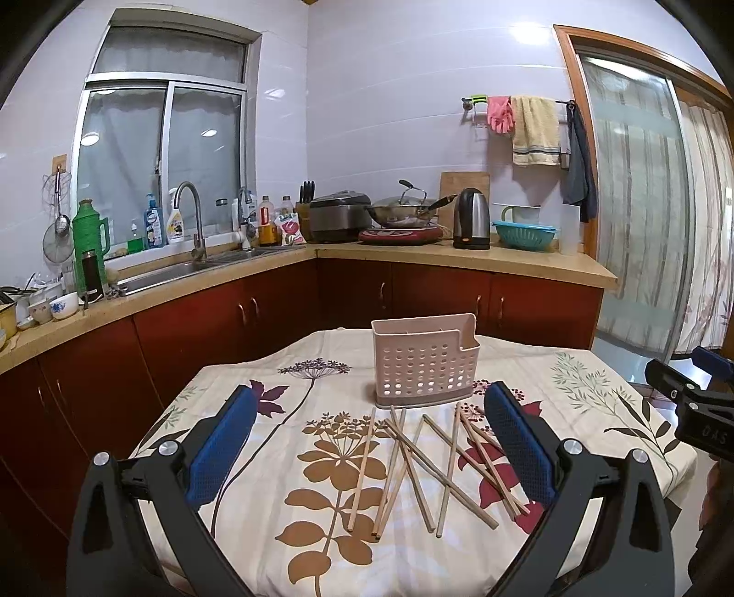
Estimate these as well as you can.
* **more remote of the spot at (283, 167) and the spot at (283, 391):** the spot at (283, 167)
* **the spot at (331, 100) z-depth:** 148 cm
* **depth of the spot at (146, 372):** 61 cm
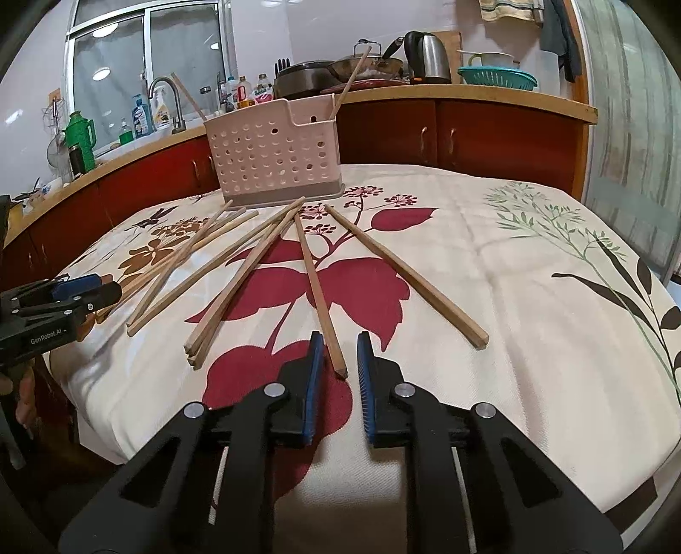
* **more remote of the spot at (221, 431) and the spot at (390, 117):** the spot at (390, 117)
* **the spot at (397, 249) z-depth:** 21 cm
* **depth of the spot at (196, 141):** 76 cm
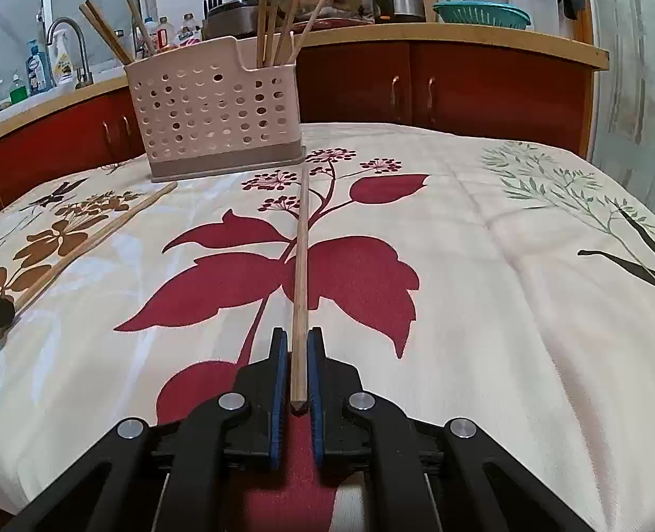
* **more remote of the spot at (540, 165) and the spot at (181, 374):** the spot at (540, 165)
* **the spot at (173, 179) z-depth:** 33 cm
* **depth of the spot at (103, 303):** 16 cm
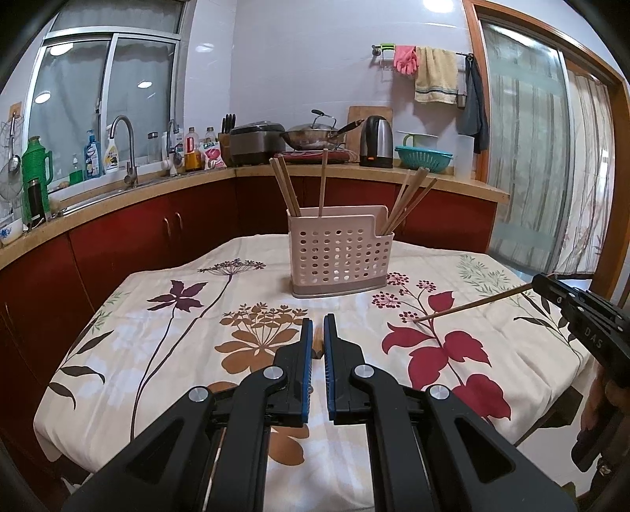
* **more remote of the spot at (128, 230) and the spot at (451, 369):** the spot at (128, 230)
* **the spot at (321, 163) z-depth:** 99 cm
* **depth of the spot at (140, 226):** 64 cm
